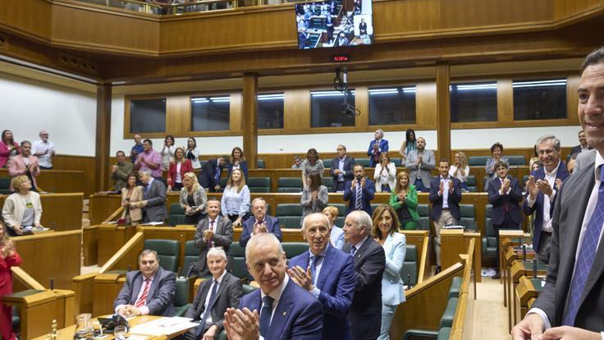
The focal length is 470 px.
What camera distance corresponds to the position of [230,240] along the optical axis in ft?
16.1

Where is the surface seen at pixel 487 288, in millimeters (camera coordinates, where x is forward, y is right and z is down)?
(4966, 2041, 1309)

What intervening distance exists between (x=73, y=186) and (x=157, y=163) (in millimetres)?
2140

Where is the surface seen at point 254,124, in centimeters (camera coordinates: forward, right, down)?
(903, -84, -86)

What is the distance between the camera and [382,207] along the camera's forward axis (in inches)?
136

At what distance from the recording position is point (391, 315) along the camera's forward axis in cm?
303

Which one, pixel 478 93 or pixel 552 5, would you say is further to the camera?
pixel 478 93

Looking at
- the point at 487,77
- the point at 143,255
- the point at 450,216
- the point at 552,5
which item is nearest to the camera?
the point at 143,255

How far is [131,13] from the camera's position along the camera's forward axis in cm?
920

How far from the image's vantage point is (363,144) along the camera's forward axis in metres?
10.5

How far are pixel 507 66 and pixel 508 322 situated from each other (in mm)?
6643

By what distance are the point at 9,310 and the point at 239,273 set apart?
1885 millimetres

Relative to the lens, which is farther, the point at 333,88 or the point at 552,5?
the point at 333,88

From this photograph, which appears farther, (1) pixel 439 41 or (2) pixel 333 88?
(2) pixel 333 88

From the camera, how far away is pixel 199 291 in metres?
3.76

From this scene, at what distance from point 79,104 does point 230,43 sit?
524 centimetres

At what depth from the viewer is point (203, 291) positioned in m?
3.73

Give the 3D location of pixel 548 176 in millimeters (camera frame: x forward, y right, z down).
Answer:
(3388, 1902, 56)

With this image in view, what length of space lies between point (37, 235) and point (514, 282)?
5116 mm

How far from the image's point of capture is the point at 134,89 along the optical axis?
12.2 metres

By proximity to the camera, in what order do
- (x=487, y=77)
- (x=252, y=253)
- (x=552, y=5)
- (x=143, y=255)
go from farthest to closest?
(x=487, y=77) > (x=552, y=5) > (x=143, y=255) > (x=252, y=253)

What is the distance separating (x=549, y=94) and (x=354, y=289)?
846cm

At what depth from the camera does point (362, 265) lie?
8.51 ft
